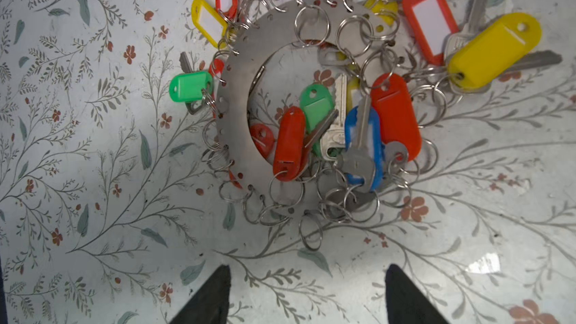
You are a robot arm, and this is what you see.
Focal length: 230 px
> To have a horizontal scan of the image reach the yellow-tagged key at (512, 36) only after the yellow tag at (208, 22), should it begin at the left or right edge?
Left
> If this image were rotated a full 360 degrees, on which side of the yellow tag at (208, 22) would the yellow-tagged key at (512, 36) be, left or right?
Right
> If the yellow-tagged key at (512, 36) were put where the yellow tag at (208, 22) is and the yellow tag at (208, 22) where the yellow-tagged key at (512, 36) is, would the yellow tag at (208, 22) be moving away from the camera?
No
